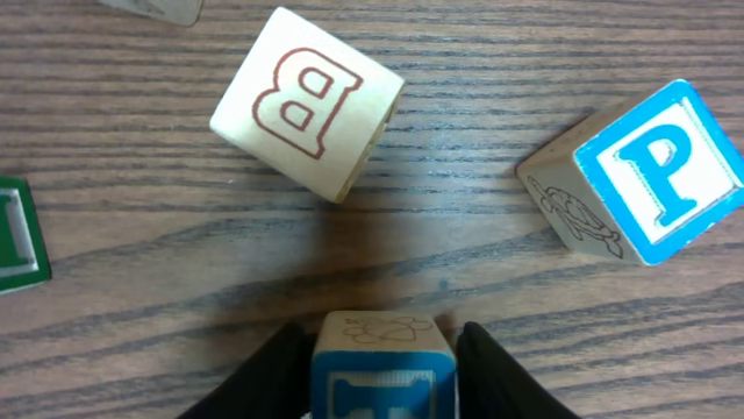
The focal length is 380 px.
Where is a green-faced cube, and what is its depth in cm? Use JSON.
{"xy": [18, 233], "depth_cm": 9.9}
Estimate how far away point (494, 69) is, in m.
0.108
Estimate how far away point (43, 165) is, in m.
0.106
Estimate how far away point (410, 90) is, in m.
0.108
